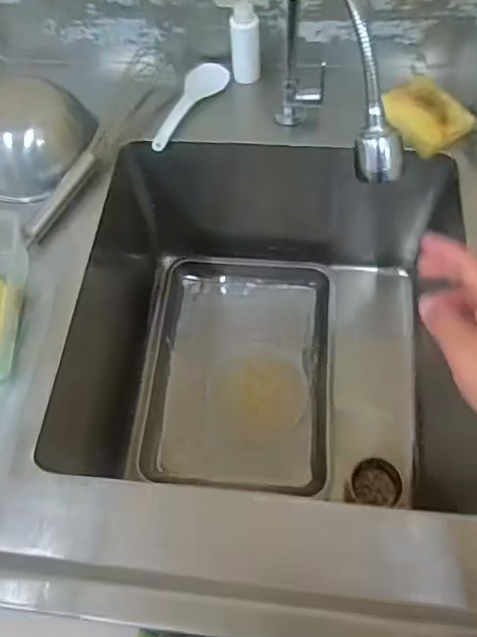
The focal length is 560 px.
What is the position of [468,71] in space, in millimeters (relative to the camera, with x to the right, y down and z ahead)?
(327, -350, 775)

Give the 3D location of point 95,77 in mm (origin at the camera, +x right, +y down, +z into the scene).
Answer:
(-233, -392, 881)

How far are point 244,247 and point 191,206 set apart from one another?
122mm

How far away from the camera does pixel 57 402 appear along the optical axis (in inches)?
24.57

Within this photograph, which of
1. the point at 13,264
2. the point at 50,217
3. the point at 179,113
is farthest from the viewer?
the point at 179,113

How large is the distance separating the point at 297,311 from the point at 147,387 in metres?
0.275

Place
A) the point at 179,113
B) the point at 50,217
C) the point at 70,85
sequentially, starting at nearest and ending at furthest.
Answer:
1. the point at 50,217
2. the point at 179,113
3. the point at 70,85

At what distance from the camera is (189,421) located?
861 mm

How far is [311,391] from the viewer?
866 mm

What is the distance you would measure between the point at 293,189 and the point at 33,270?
1.624 feet

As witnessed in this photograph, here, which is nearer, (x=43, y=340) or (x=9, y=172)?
(x=43, y=340)

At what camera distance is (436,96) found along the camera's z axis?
72.3 centimetres

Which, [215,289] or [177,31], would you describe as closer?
[177,31]

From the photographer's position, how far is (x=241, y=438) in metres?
0.858

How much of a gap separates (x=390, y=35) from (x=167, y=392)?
2.026 feet

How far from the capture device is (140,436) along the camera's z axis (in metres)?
0.836

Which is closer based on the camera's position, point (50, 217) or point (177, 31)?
point (50, 217)

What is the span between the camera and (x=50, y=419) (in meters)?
0.612

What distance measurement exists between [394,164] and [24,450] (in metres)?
0.472

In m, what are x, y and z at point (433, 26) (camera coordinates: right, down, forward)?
(0.265, -0.395, 0.736)

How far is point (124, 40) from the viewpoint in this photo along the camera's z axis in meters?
0.791

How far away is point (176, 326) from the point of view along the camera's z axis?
95.0 cm

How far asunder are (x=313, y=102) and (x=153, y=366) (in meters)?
0.460
